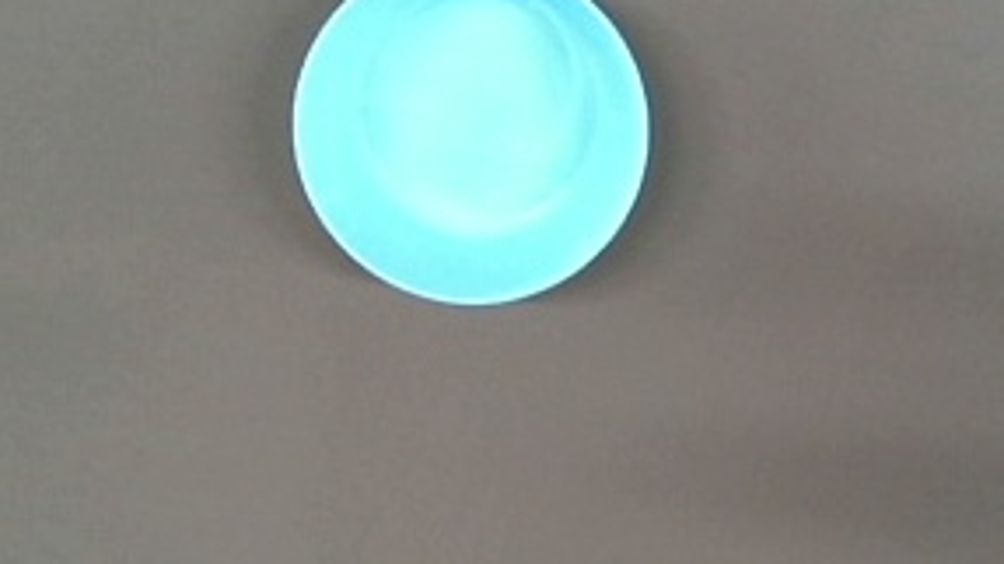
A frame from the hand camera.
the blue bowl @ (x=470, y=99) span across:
121 mm
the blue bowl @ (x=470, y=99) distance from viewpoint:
493 mm
